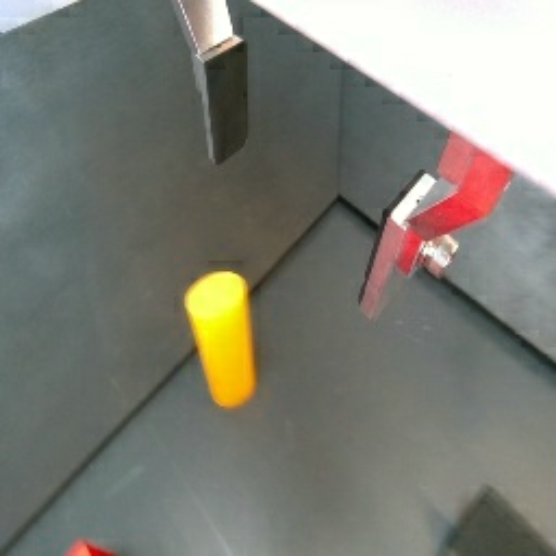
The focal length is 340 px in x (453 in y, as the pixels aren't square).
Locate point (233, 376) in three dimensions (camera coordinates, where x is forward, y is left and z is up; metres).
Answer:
(0.241, 0.027, -0.051)

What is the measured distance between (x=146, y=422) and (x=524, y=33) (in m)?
0.278

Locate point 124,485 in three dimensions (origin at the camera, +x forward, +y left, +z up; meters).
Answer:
(0.246, 0.107, -0.112)

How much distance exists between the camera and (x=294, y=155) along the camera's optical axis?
335mm

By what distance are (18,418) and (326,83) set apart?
343 millimetres

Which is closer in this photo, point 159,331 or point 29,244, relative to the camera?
point 29,244

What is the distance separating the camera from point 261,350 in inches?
11.59

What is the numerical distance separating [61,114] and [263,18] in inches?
7.37

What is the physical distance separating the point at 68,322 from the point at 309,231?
227mm

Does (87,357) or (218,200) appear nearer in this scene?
(87,357)

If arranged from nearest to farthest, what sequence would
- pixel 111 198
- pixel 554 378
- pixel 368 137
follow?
pixel 111 198
pixel 554 378
pixel 368 137

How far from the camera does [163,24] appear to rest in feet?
0.884

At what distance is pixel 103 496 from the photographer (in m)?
0.243

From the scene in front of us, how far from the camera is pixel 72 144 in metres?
0.239

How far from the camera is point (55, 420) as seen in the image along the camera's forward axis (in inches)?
9.31

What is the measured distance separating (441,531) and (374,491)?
4.6 cm

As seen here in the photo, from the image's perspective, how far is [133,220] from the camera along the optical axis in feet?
0.855

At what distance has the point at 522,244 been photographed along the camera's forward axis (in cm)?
28.4

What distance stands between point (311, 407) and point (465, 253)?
0.576 feet

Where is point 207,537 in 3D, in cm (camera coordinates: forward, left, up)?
(23.0, 4.4, -13.1)

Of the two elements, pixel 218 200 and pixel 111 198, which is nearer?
pixel 111 198

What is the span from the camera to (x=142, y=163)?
0.864ft

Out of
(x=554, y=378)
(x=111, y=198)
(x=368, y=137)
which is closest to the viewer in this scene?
(x=111, y=198)
